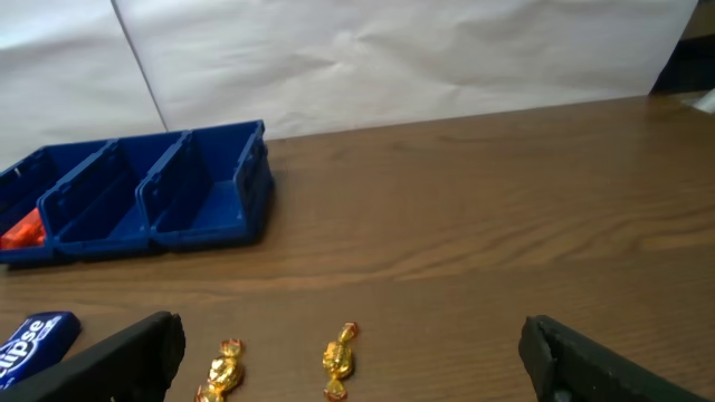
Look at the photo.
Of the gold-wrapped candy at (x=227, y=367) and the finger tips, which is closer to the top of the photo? the finger tips
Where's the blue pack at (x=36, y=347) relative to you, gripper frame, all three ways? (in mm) left 243 mm; down 151 mm; forward 112 mm
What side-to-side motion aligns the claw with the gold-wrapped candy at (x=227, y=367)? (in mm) left 94 mm
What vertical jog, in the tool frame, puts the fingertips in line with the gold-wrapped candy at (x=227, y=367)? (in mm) down 152 mm
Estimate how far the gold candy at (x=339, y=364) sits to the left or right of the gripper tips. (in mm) left 14 mm
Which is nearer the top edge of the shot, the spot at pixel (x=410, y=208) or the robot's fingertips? the spot at pixel (x=410, y=208)
